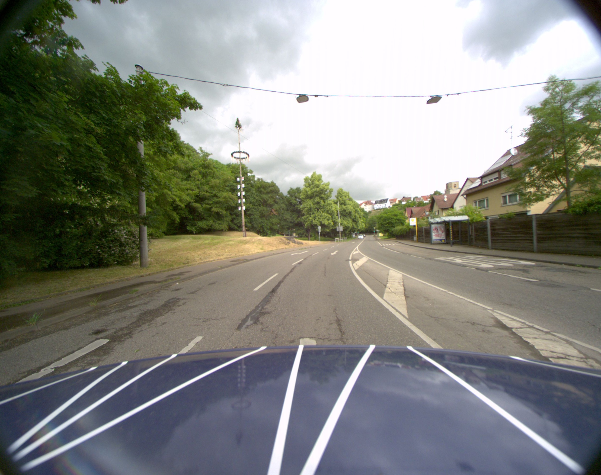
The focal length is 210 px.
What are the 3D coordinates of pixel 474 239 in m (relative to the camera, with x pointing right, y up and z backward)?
(14.21, 0.06, -17.31)

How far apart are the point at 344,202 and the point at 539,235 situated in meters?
51.1

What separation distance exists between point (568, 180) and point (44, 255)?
20985mm

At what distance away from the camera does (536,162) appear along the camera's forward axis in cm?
1085

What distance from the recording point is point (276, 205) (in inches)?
2374

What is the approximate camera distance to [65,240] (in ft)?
21.9

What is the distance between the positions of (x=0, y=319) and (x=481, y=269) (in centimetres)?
1514

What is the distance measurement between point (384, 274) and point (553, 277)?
17.4ft

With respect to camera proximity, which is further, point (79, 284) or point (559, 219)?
point (559, 219)

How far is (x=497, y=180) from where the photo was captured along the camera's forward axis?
25.7 metres

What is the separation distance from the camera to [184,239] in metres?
27.7

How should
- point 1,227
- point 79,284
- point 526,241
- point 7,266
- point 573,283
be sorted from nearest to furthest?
1. point 1,227
2. point 7,266
3. point 573,283
4. point 79,284
5. point 526,241

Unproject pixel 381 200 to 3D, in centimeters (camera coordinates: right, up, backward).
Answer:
(1399, 690, -3699)

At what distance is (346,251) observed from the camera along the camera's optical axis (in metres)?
21.0

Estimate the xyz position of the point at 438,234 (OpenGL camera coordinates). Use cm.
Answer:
(1453, 61, -2243)

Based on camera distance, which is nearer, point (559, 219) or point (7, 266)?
point (7, 266)

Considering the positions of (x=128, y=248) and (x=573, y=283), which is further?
(x=128, y=248)

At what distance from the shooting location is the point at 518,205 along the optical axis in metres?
12.4

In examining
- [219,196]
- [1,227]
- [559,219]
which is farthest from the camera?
[219,196]

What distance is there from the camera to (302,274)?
9312mm

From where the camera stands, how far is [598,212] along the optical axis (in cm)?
864

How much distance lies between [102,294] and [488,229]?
20968 mm

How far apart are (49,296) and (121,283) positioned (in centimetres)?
177
